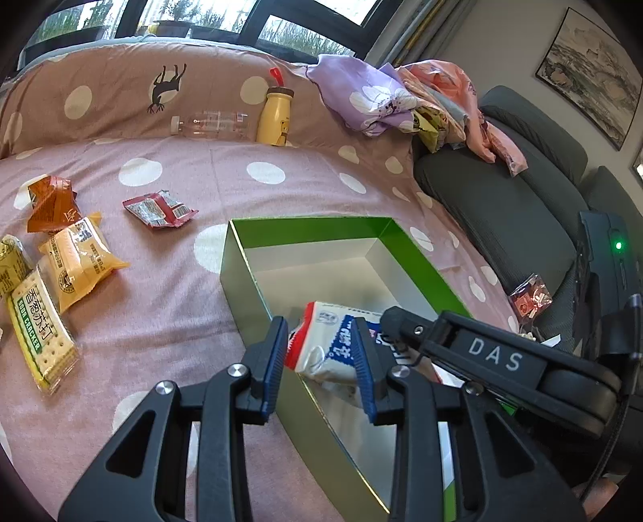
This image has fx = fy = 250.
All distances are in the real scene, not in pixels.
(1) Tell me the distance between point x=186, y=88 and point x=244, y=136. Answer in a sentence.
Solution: It comes to 18.0 cm.
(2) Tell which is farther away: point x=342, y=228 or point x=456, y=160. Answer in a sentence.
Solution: It would be point x=456, y=160.
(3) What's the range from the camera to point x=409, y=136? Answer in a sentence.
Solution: The depth is 73.1 cm.
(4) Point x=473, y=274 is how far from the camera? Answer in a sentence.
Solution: It's roughly 53.8 cm from the lens.
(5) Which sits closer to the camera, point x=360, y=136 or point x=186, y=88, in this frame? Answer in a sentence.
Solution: Pretty sure it's point x=186, y=88.
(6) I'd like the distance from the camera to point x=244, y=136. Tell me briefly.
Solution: Approximately 46.8 cm.
